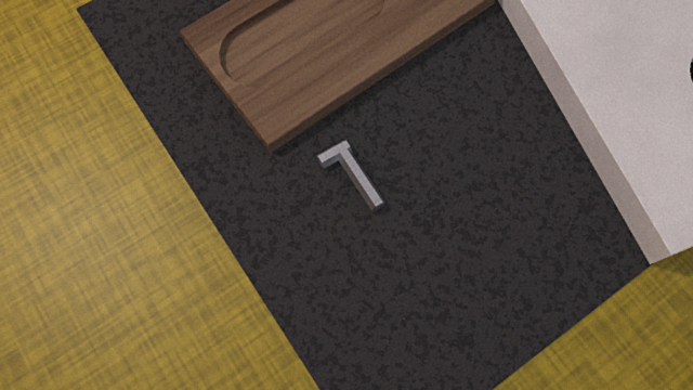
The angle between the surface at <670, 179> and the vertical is 90 degrees.
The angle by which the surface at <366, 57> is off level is 0 degrees.
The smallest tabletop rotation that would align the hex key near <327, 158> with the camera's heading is 32 degrees.
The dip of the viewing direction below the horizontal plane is 70 degrees.
